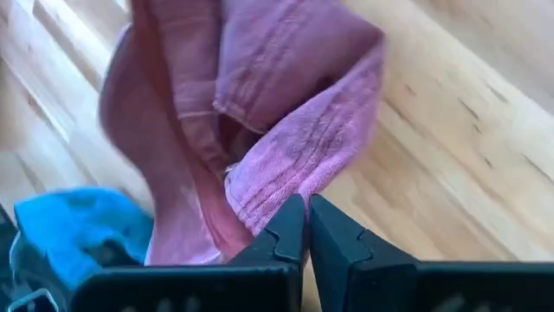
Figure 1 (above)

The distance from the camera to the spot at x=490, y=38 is 13.8 cm.
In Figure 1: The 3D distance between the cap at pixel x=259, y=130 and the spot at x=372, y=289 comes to 11.5 cm.
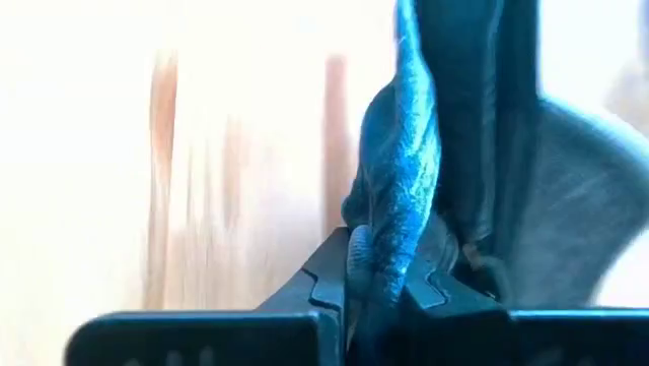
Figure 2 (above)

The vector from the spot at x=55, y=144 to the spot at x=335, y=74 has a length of 16.3 cm.
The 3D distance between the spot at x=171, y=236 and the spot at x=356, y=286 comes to 13.7 cm.
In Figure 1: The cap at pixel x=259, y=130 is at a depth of 15.3 cm.
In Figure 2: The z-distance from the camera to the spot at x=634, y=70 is 23.2 cm.
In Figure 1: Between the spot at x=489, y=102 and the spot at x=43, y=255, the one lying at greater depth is the spot at x=43, y=255.
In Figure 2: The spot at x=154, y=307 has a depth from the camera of 16.9 cm.
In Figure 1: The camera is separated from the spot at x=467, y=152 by 15.1 cm.
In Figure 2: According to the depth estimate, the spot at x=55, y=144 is 17.8 cm from the camera.
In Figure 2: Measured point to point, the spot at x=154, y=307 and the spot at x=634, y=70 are 34.5 cm apart.
